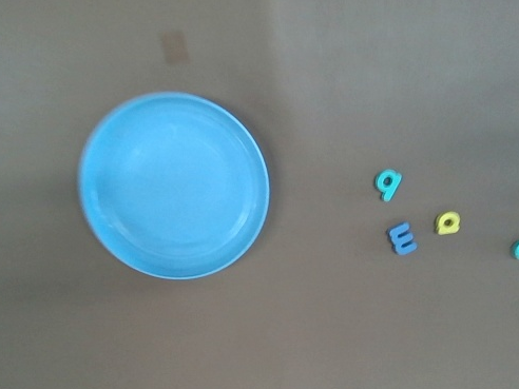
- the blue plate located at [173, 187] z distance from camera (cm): 45
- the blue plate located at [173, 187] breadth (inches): 8
